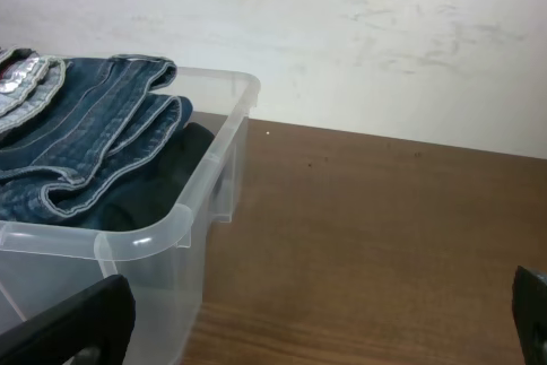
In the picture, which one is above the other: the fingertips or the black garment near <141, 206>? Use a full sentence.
The black garment near <141, 206> appears above the fingertips in the picture.
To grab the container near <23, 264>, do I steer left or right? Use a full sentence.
To line up with the container near <23, 264>, the gripper must shift left.
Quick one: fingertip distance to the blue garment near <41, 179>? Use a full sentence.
The blue garment near <41, 179> is located 20.4 cm from the end effector's fingertips.
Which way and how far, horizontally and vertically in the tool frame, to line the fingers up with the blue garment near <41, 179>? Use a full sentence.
The alignment correction needed for the blue garment near <41, 179> in the end effector's frame is 16.1 cm to the left and 3.0 cm down.
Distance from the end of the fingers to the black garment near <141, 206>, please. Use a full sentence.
The separation between the fingertips and the black garment near <141, 206> measures 19.3 cm.
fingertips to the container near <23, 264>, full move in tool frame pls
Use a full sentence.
In the end effector's own frame, reaching the container near <23, 264> takes a move of 14.3 cm to the left, 5.2 cm down and 7.1 cm forward.
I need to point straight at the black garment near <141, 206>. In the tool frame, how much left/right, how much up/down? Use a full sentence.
In gripper coordinates, pointing the fingers straight at the black garment near <141, 206> calls for a shift of 11.5 cm to the left and 6.2 cm down.
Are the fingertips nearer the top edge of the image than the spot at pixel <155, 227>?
No.
